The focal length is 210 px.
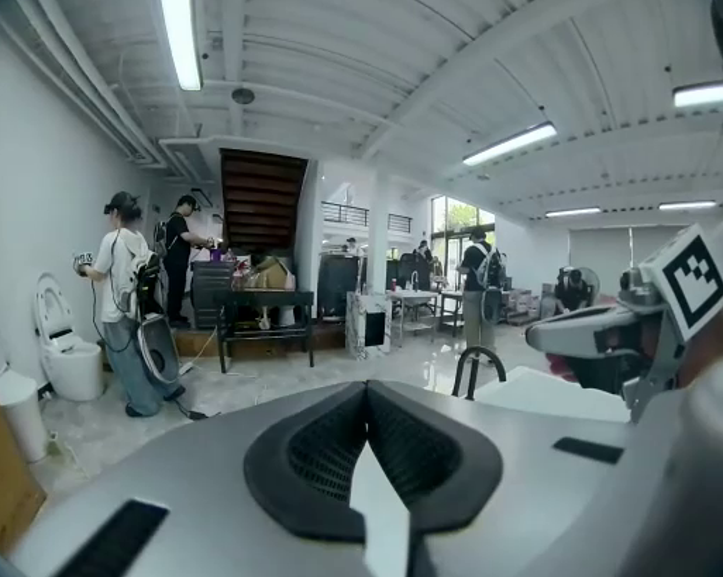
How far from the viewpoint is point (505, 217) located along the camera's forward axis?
468.2cm

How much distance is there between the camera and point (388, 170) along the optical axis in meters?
3.086

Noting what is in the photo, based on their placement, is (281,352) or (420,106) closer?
(420,106)

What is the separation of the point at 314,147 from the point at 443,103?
1686 millimetres

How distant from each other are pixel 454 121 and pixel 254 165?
286.2cm

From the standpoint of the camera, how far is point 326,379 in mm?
2126

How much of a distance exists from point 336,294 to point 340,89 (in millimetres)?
2585

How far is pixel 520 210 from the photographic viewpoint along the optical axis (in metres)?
4.663

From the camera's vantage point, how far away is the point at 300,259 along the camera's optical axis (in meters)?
3.556

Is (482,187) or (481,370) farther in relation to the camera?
(482,187)

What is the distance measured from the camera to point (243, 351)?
241.7 centimetres

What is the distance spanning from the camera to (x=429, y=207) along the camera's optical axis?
19.131 ft

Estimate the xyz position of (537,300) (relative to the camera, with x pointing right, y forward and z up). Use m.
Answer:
(5.150, 5.116, -0.365)

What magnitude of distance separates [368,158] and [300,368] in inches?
117.97

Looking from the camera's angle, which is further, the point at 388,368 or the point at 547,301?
the point at 547,301

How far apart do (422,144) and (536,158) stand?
5.954 ft

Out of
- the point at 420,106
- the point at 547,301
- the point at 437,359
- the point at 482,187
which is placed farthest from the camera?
the point at 547,301

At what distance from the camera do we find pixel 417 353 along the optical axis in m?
2.883

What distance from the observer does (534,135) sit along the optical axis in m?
1.540

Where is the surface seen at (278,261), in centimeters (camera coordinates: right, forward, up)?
(-105.5, 259.1, 34.7)

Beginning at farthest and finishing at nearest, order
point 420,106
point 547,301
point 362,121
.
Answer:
point 547,301 → point 362,121 → point 420,106

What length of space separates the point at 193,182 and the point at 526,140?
5141 millimetres

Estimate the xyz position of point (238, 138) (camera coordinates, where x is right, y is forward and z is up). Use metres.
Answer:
(-1.522, 2.088, 1.838)
